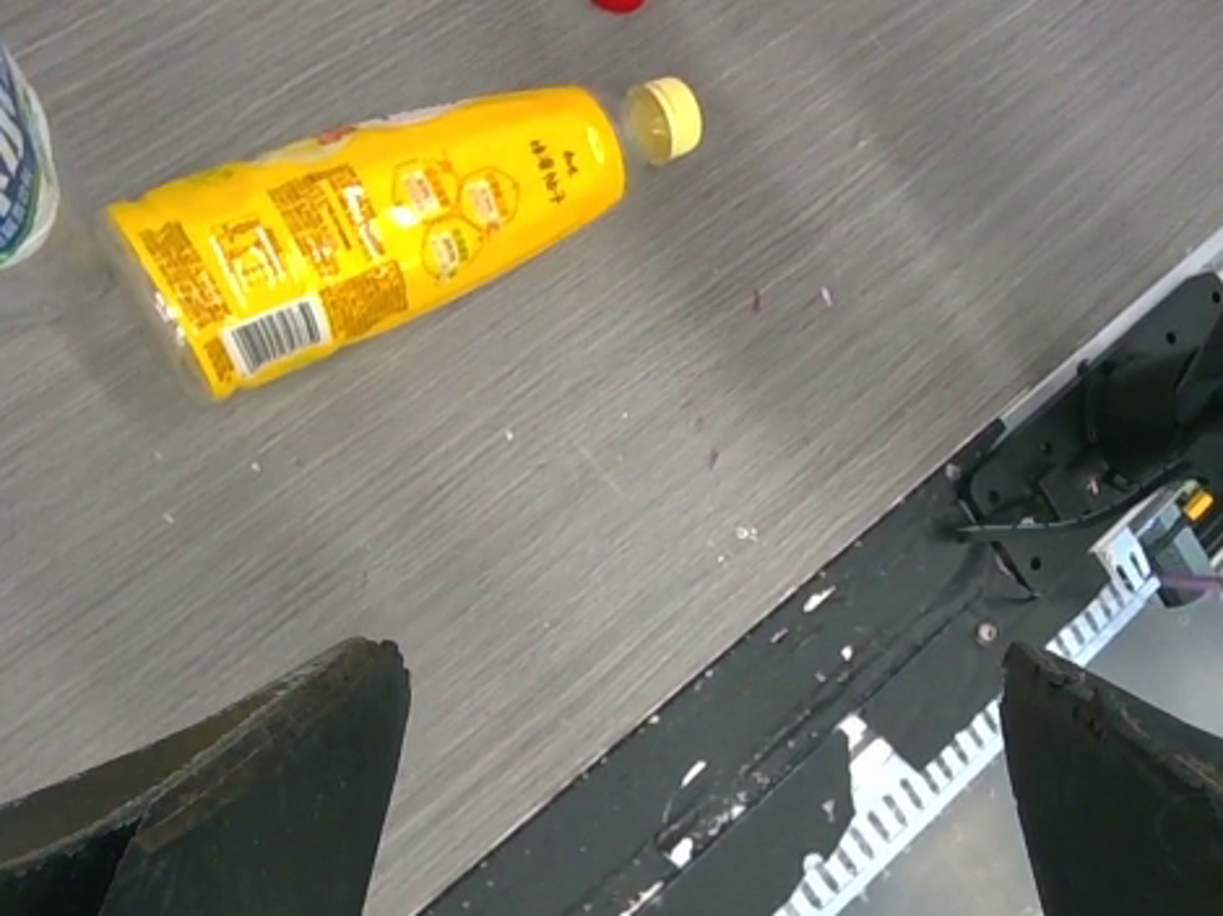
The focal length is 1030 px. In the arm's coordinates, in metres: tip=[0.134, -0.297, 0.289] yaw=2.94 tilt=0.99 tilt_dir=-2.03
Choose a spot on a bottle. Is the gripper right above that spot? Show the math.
Bottle: pixel (274, 261)
Spot straight below the gripper: (458, 627)
Offset right in the image ≈ -0.068 m
Offset up in the image ≈ 0.116 m
Image right, in the arm's axes = (cos(yaw), sin(yaw)) = (cos(2.94), sin(2.94)) = (-0.980, 0.200)
Image up, in the arm's axes = (-sin(yaw), cos(yaw)) = (-0.200, -0.980)
Move = offset right × image right + offset up × image up = -0.068 × (-0.980, 0.200) + 0.116 × (-0.200, -0.980) = (0.043, -0.127) m
Target = tip + move = (0.134, -0.297) + (0.043, -0.127) = (0.177, -0.424) m
Length of the move = √(0.043² + (-0.127)²) = 0.134 m
Lined up (within 0.02 m)? 0.134 ≥ 0.02, so no
